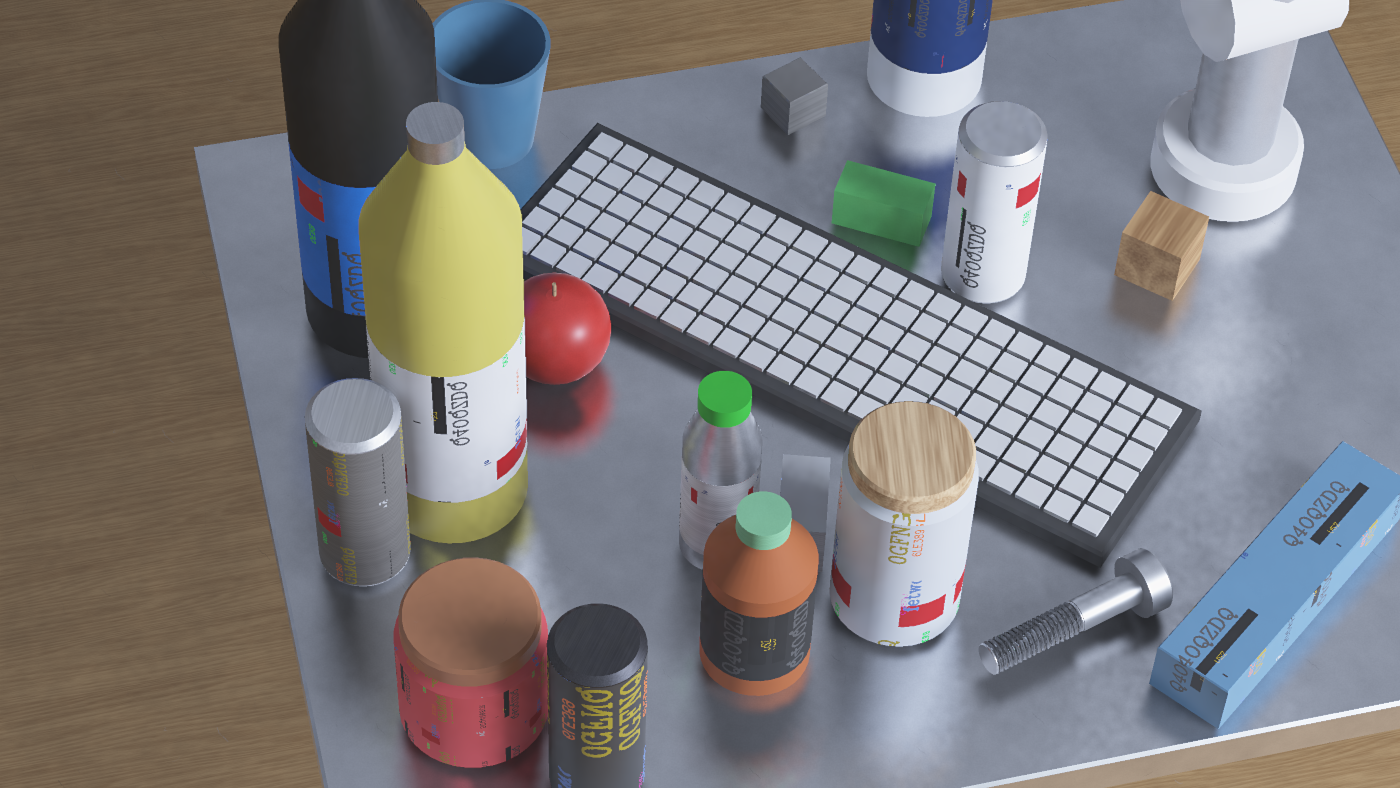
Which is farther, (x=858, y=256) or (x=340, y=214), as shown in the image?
(x=858, y=256)

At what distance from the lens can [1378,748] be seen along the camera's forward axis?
2.598 m

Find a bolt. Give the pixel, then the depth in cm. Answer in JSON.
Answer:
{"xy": [1085, 611], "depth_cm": 188.4}

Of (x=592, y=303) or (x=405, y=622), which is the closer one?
(x=405, y=622)

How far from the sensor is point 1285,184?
2.096m

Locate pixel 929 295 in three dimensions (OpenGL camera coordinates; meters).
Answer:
(0.142, 0.061, -2.041)

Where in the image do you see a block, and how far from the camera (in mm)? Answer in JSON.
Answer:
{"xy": [883, 203], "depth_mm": 2069}

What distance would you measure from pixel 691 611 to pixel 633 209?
0.297 m

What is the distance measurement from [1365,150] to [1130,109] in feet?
0.505

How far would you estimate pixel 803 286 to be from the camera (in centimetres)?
204.3

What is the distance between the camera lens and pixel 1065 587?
1927 mm

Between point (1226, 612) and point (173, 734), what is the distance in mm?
1008

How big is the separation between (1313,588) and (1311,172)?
0.361 metres

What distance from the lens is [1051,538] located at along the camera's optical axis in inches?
76.43

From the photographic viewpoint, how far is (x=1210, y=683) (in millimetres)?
1845

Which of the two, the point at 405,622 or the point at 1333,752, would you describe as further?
the point at 1333,752

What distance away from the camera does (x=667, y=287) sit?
6.692 feet

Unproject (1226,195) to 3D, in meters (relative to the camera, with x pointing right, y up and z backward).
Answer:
(0.332, 0.125, -2.085)

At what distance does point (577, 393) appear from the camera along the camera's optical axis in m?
2.008
